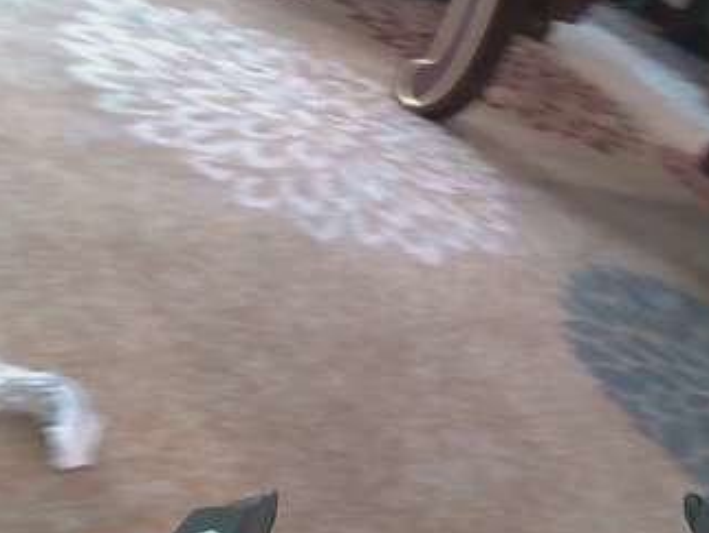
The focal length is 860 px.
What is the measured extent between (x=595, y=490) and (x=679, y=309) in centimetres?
39.3

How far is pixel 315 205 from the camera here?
28.00 inches

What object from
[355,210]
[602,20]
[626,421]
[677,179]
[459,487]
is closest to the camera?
[459,487]

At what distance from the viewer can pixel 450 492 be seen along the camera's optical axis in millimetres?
480

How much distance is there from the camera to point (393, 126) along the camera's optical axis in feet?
3.142

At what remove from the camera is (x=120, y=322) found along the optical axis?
48.9 centimetres

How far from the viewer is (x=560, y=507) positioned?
0.509 meters

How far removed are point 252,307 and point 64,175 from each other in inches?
6.16

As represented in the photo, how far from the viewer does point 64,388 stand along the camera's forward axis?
0.402m

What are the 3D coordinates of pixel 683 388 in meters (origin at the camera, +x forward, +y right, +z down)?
(0.720, 0.286, 0.106)

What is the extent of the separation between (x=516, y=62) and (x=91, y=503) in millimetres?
1296

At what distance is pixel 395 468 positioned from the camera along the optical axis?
0.478m

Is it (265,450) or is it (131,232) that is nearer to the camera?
(265,450)

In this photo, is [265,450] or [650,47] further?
[650,47]

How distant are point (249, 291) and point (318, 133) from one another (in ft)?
1.029

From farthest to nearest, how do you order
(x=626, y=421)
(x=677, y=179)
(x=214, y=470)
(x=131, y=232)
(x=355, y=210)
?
(x=677, y=179)
(x=355, y=210)
(x=626, y=421)
(x=131, y=232)
(x=214, y=470)

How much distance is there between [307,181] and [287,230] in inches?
3.75

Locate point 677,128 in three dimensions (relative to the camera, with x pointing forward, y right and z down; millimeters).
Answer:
(1677, 645, -275)

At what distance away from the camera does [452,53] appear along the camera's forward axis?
990 mm

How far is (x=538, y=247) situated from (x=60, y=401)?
553mm

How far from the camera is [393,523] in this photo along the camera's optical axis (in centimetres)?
44.1

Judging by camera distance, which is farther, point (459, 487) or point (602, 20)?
point (602, 20)

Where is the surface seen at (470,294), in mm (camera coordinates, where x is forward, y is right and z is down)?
(698, 96, 23)
